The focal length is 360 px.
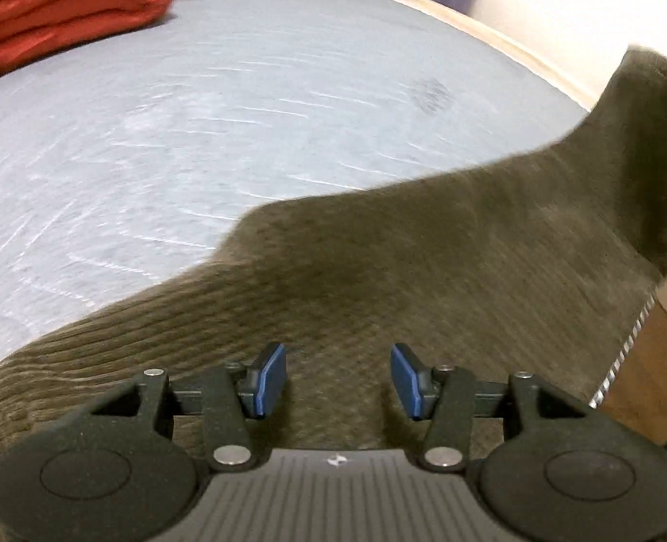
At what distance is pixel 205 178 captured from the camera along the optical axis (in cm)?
30.5

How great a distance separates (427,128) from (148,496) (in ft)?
1.510

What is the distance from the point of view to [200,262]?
0.819 feet

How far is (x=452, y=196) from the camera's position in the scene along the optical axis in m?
0.274

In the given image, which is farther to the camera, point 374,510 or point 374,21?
point 374,21

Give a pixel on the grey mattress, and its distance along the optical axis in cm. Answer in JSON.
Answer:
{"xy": [254, 110], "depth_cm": 38.6}

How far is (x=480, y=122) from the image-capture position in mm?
469

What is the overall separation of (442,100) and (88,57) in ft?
2.138

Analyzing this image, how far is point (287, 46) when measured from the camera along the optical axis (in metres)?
0.545

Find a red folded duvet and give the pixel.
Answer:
[51,14]

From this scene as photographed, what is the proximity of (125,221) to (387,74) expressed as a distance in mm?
459

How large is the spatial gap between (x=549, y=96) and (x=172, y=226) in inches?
33.27

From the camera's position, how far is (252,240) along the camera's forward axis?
20.2 centimetres

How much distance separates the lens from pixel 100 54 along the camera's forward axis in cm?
47.8

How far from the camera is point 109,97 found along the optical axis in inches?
14.95

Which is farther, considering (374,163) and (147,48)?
(147,48)

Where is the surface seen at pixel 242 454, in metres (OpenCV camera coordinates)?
(-0.018, 0.036, 0.062)

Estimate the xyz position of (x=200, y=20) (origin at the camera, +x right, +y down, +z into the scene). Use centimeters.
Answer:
(-30.4, -56.3, 62.3)

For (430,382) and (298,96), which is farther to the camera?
(298,96)
